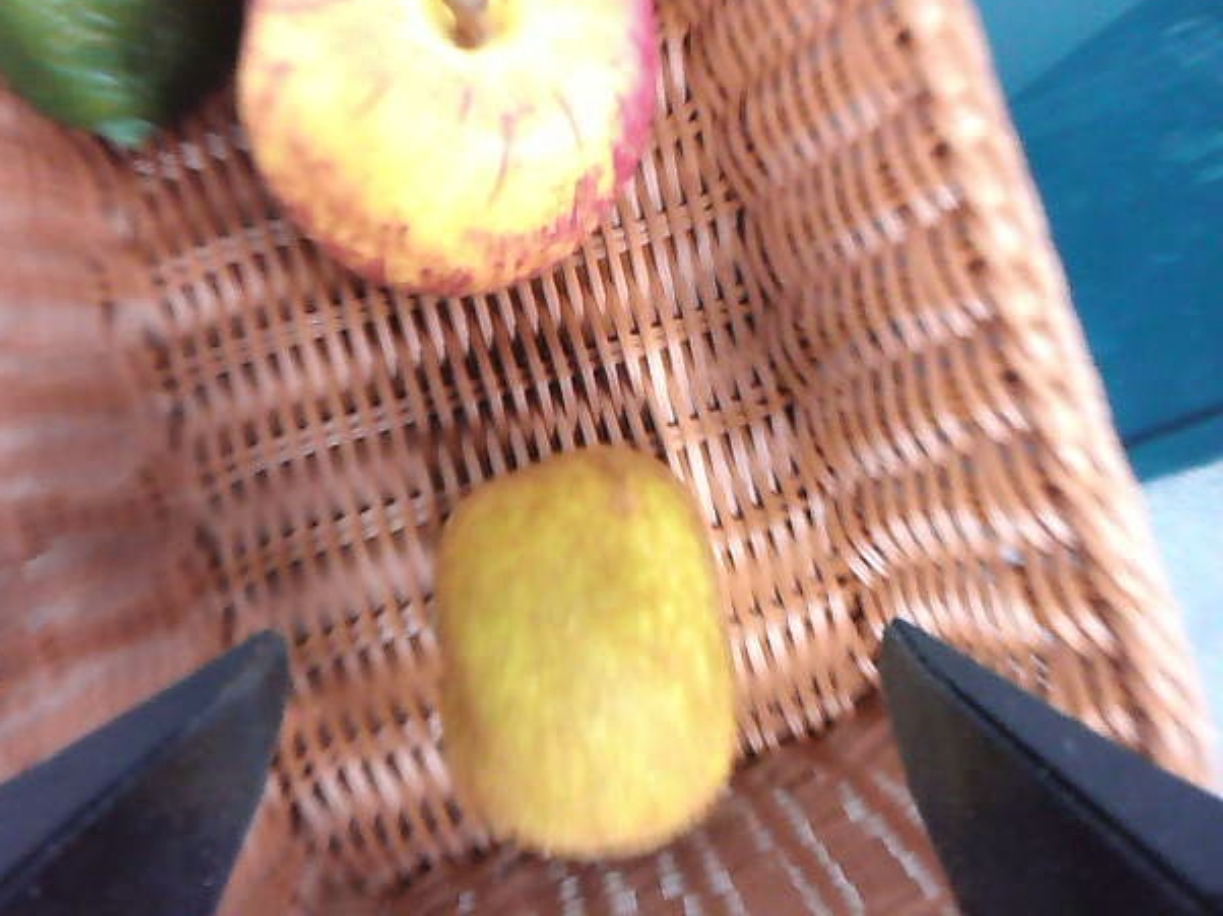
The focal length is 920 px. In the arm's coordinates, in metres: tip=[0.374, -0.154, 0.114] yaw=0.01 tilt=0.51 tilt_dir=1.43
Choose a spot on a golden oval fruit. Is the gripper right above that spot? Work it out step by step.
Golden oval fruit: pixel (575, 630)
Spot straight below the gripper: (581, 636)
Error right in the picture ≈ -0.001 m
Error up in the picture ≈ 0.001 m
Picture right, in the arm's axes = (cos(yaw), sin(yaw)) = (cos(0.01), sin(0.01)) = (1.000, 0.010)
Picture up, in the arm's axes = (-sin(yaw), cos(yaw)) = (-0.010, 1.000)
Move = error right × picture right + error up × picture up = -0.001 × (1.000, 0.010) + 0.001 × (-0.010, 1.000) = (-0.001, 0.001) m
New position = tip + move = (0.374, -0.154) + (-0.001, 0.001) = (0.373, -0.153) m
Distance to move = √((-0.001)² + 0.001²) = 0.001 m
Lined up (within 0.02 m)? 0.001 < 0.02, so yes
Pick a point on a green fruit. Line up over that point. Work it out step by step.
Green fruit: pixel (78, 25)
Spot straight below the gripper: (581, 636)
Error right in the picture ≈ -0.085 m
Error up in the picture ≈ 0.103 m
Picture right, in the arm's axes = (cos(yaw), sin(yaw)) = (cos(0.01), sin(0.01)) = (1.000, 0.010)
Picture up, in the arm's axes = (-sin(yaw), cos(yaw)) = (-0.010, 1.000)
Move = error right × picture right + error up × picture up = -0.085 × (1.000, 0.010) + 0.103 × (-0.010, 1.000) = (-0.086, 0.102) m
New position = tip + move = (0.374, -0.154) + (-0.086, 0.102) = (0.288, -0.052) m
Distance to move = √((-0.086)² + 0.102²) = 0.133 m
Lined up to begin with (within 0.02 m)? 0.133 ≥ 0.02, so no
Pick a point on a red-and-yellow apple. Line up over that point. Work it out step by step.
Red-and-yellow apple: pixel (445, 102)
Spot straight below the gripper: (581, 636)
Error right in the picture ≈ -0.021 m
Error up in the picture ≈ 0.080 m
Picture right, in the arm's axes = (cos(yaw), sin(yaw)) = (cos(0.01), sin(0.01)) = (1.000, 0.010)
Picture up, in the arm's axes = (-sin(yaw), cos(yaw)) = (-0.010, 1.000)
Move = error right × picture right + error up × picture up = -0.021 × (1.000, 0.010) + 0.080 × (-0.010, 1.000) = (-0.022, 0.080) m
New position = tip + move = (0.374, -0.154) + (-0.022, 0.080) = (0.352, -0.074) m
Distance to move = √((-0.022)² + 0.080²) = 0.083 m
Lined up to begin with (within 0.02 m)? 0.083 ≥ 0.02, so no
